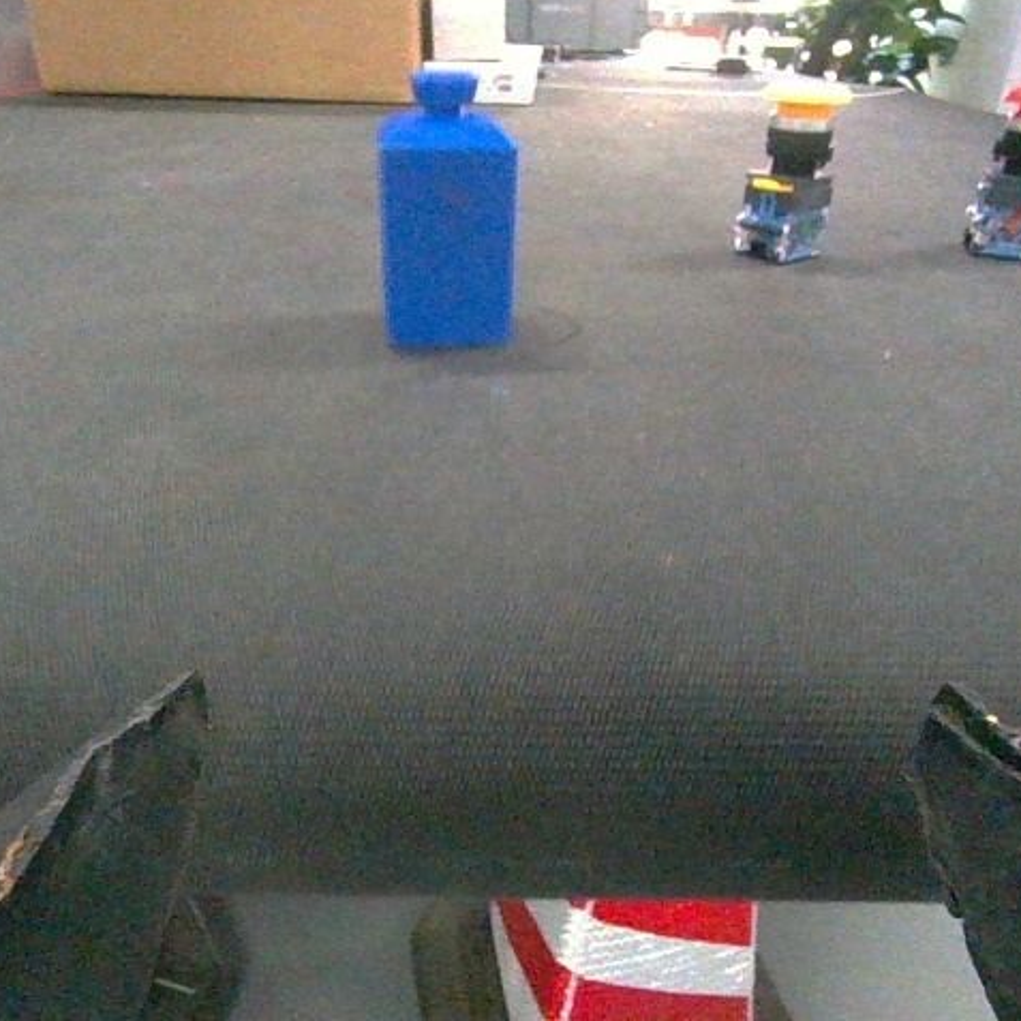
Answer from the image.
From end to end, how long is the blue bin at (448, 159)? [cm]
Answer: 9.2 cm.
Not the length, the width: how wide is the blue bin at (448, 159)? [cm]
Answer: 4.6 cm.
